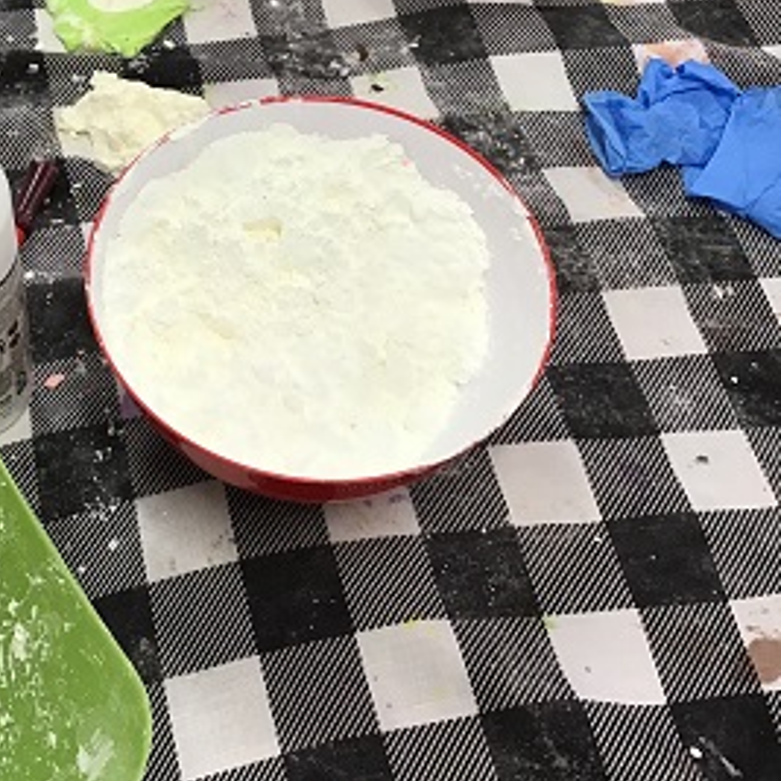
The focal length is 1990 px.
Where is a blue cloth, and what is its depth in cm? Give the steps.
Location: (662, 118)
Endpoints: (592, 144), (738, 89)
Span in pixels = √((738 − 592)² + (144 − 89)²) = 156 px
True span ≈ 10.3 cm
Depth = focal length × true span ÷ span in pixels = 1990 × 10.3 ÷ 156 = 131.4 cm
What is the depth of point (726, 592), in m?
1.131
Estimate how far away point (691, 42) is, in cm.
137.7
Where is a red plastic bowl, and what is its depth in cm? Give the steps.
Location: (437, 168)
Endpoints: (109, 197), (548, 343)
Span in pixels = √((548 − 109)² + (343 − 197)²) = 463 px
True span ≈ 26.9 cm
Depth = focal length × true span ÷ span in pixels = 1990 × 26.9 ÷ 463 = 115.6 cm
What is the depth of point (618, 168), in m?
1.299
